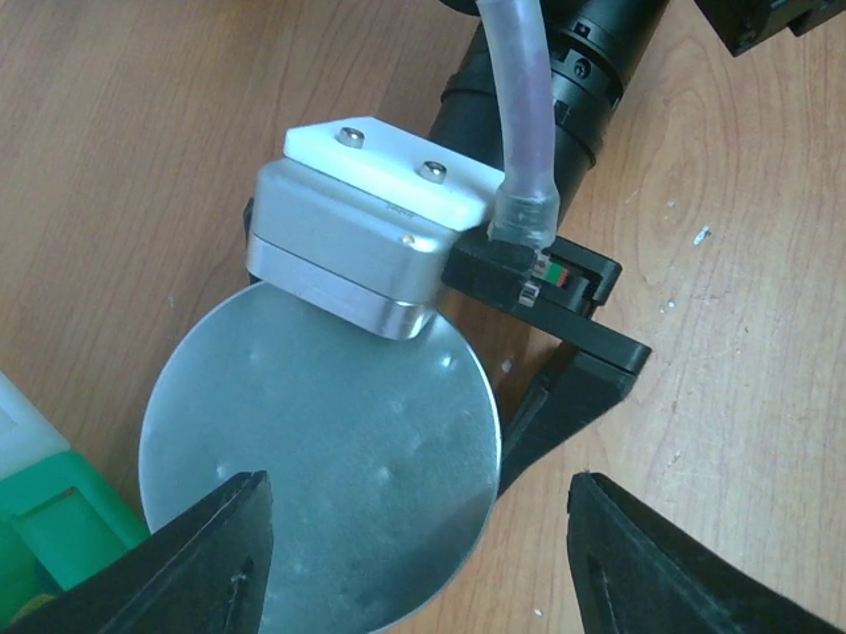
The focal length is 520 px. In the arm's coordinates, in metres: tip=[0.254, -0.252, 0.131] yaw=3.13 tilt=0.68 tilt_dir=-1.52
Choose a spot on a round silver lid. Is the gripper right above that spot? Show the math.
Round silver lid: pixel (372, 429)
Going straight down, the gripper lands at: (424, 500)
Error right in the image ≈ -0.011 m
Error up in the image ≈ 0.014 m
Image right, in the arm's axes = (cos(yaw), sin(yaw)) = (cos(3.13), sin(3.13)) = (-1.000, 0.012)
Image up, in the arm's axes = (-sin(yaw), cos(yaw)) = (-0.012, -1.000)
Move = error right × image right + error up × image up = -0.011 × (-1.000, 0.012) + 0.014 × (-0.012, -1.000) = (0.011, -0.014) m
Target = tip + move = (0.254, -0.252) + (0.011, -0.014) = (0.265, -0.266) m
Length of the move = √(0.011² + (-0.014)²) = 0.018 m
Lined up (within 0.02 m)? 0.018 < 0.02, so yes
